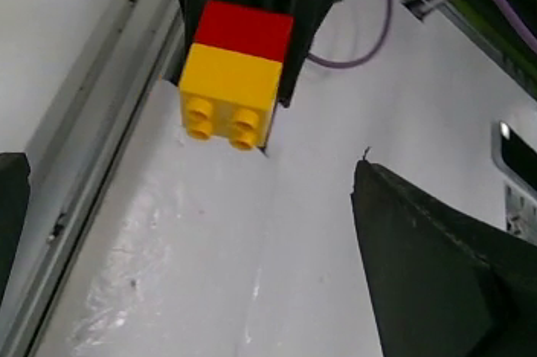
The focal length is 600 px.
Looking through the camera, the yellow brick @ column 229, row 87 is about 202 millimeters away.
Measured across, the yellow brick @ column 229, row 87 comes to 32 millimeters.
